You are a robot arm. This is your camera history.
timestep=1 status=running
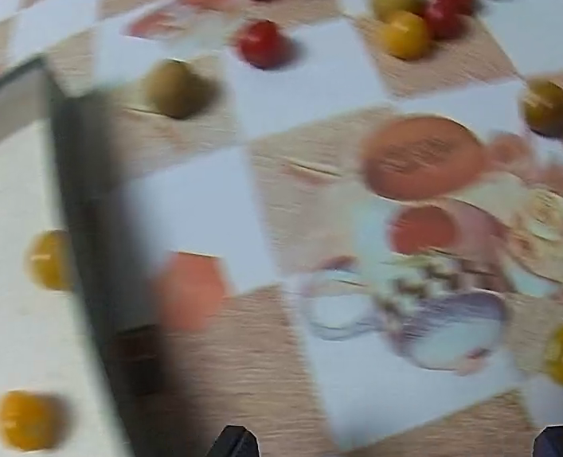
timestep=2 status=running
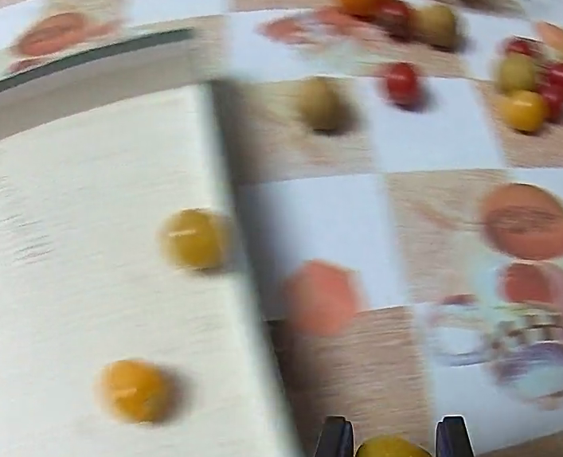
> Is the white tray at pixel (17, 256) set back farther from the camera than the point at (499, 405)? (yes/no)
Yes
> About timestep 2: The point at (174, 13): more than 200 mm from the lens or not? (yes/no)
Yes
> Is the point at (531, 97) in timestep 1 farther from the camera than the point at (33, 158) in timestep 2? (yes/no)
No
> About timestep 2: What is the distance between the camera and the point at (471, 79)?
About 253 mm
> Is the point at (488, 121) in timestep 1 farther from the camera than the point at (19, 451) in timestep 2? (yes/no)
Yes
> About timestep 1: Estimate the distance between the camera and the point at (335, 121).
About 204 mm
